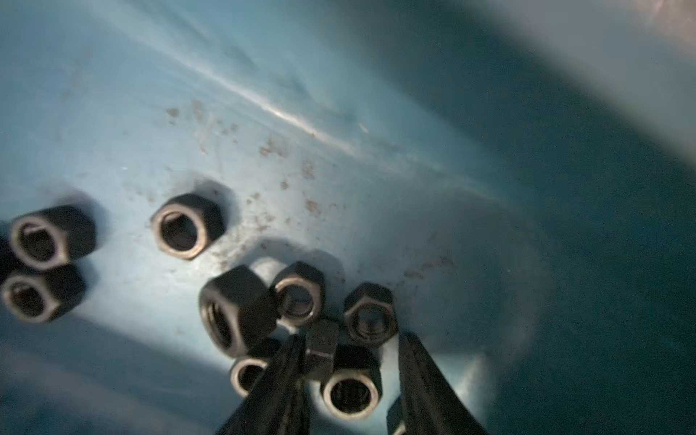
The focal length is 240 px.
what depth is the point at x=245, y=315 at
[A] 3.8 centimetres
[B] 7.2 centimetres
[B] 7.2 centimetres
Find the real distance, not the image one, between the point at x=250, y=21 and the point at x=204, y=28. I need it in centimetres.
1.4 centimetres
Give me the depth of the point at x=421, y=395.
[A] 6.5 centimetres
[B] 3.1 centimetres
[A] 6.5 centimetres
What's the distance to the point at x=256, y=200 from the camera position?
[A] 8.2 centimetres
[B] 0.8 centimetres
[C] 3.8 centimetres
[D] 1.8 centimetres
[A] 8.2 centimetres
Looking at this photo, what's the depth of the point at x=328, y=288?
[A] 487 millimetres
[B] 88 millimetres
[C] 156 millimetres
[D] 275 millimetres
[B] 88 millimetres
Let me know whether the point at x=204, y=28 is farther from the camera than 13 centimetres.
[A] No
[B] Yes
[A] No
